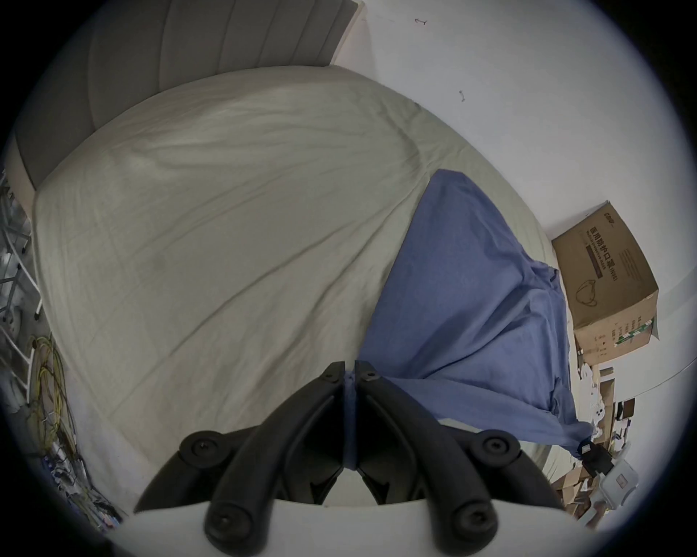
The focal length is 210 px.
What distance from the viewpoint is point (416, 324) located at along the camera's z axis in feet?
0.605

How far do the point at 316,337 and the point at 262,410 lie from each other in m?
0.066

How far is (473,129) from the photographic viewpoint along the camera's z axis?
2.159 feet

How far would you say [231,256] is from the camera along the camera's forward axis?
144 mm

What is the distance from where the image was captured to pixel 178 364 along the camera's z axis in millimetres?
101

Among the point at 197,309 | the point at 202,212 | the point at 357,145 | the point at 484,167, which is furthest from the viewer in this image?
the point at 484,167

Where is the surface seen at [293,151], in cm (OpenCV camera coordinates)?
(-6.6, -15.3, 21.2)

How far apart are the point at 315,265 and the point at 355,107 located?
1.330 ft

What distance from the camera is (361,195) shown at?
22.1 centimetres

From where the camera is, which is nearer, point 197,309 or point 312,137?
point 197,309

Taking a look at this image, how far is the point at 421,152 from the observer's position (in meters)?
0.347

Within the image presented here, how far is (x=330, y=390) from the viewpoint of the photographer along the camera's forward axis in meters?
0.076

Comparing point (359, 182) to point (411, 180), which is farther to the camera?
point (411, 180)

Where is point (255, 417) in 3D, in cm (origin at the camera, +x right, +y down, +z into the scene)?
(-6.3, 9.3, 11.0)

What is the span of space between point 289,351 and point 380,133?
377 millimetres

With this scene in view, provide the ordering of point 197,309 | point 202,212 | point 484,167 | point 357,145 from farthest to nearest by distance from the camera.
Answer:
point 484,167, point 357,145, point 202,212, point 197,309

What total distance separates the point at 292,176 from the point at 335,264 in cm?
11.1

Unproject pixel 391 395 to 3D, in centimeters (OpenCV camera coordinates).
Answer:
(1.7, 4.5, 7.1)

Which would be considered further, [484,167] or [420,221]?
[484,167]

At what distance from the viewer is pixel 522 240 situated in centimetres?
42.9

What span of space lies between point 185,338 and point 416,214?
26.9cm

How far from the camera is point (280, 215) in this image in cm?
17.4

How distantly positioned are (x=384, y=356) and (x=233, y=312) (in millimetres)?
122
